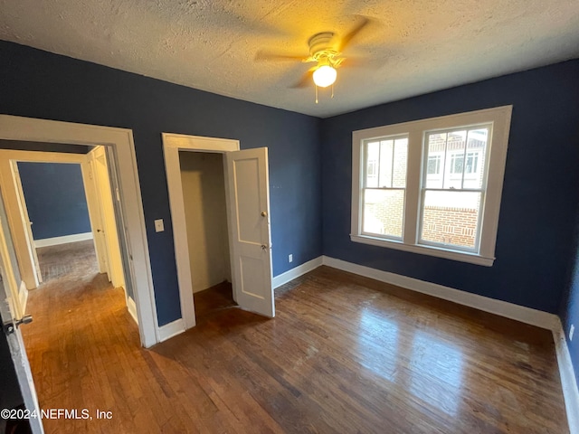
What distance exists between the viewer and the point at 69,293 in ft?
11.6

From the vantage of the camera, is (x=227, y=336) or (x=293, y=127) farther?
(x=293, y=127)

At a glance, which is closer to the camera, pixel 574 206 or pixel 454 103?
pixel 574 206

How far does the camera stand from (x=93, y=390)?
1903 mm

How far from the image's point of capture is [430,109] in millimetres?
2938

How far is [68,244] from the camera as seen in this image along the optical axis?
661cm

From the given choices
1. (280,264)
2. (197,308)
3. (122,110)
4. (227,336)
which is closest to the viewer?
(122,110)

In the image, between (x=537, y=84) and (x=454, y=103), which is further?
(x=454, y=103)

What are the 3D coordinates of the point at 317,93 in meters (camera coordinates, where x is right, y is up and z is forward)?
(0.31, 1.38, 2.67)

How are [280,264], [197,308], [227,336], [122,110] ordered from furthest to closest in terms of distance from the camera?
[280,264] → [197,308] → [227,336] → [122,110]

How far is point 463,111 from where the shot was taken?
2703mm

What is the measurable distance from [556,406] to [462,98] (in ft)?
9.41

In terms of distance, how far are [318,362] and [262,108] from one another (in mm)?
2970

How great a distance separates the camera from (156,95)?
223 cm

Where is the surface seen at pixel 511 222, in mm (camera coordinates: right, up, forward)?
(2410, -64, 2584)

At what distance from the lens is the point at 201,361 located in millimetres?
2193

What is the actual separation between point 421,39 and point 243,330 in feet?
9.99

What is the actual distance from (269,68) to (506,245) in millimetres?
3099

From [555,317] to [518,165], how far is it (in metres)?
1.60

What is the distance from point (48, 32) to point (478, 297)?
14.9ft

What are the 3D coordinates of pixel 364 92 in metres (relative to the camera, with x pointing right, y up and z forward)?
(0.88, 1.47, 2.81)

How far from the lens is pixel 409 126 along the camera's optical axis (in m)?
3.11

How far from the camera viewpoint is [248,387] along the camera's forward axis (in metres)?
1.90
